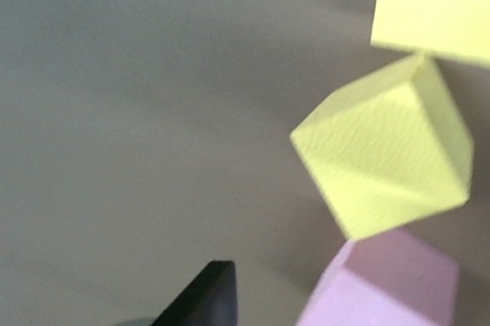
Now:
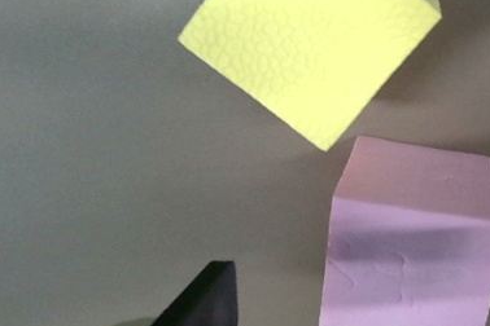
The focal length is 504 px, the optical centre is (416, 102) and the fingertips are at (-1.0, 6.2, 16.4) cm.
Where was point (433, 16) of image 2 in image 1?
[458, 195]
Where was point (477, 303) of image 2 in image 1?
out of view
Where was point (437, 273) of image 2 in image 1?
out of view
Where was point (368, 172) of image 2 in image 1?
[369, 251]
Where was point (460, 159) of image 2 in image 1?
[435, 258]
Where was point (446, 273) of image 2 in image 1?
out of view
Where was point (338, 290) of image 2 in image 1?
[313, 323]
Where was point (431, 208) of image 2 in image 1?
[402, 300]
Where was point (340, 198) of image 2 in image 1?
[345, 271]
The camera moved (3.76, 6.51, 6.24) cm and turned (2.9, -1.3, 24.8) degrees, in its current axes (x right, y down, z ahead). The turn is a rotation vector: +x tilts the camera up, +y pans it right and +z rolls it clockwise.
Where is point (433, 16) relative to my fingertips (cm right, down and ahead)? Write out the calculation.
In image 1: (458, 195)
Lens distortion: small
With the camera's turn undone = (458, 195) rotated by (-2.9, 1.3, -24.8) degrees = (511, 192)
Disparity in y = 192 - 16 = 176 px
Pixels from centre = 192 - 102 = 90 px
Depth = (focal length * move down - pixels from centre * move ahead) / disparity = (504 * 6.51 - 90 * 6.24) / 176 = (3281.04 - 561.6) / 176 = 2719.44 / 176 = 15.5 cm
Right of the camera = (x - centre x) * depth / focal length = (433 - 416) * 15.5 / 504 = 0.5 cm
Down from the camera = (y - centre y) * depth / focal length = (16 - 102) * 15.5 / 504 = -2.6 cm
From the fingertips = (right, down, depth) - fingertips = (0.5, -2.6, 15.5) - (-1.0, 6.2, 16.4) = (1.5, -8.8, -0.9) cm
Would closing now pinch that exact spot? no
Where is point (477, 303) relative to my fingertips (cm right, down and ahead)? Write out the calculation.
In image 1: out of view, so can't triangulate
Depth by eye ~ 18.6 cm
Right of the camera = (x - centre x) * depth / focal length = (477 - 416) * 18.6 / 504 = 2.3 cm
Down from the camera = (y - centre y) * depth / focal length = (303 - 102) * 18.6 / 504 = 7.4 cm
From the fingertips = (right, down, depth) - fingertips = (2.3, 7.4, 18.6) - (-1.0, 6.2, 16.4) = (3.3, 1.2, 2.2) cm
Would closing now pinch that exact spot? no
